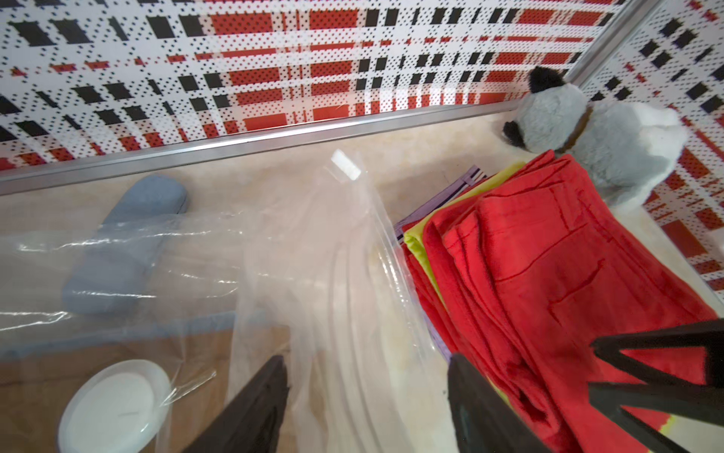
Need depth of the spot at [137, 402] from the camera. I'd say 7.0 inches.
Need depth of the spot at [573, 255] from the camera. I'd say 10.6 inches.
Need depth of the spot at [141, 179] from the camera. I'd say 12.4 inches.
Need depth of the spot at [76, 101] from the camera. I'd say 12.4 inches.
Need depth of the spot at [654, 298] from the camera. I'd say 10.5 inches.
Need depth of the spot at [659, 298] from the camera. I'd say 10.5 inches.
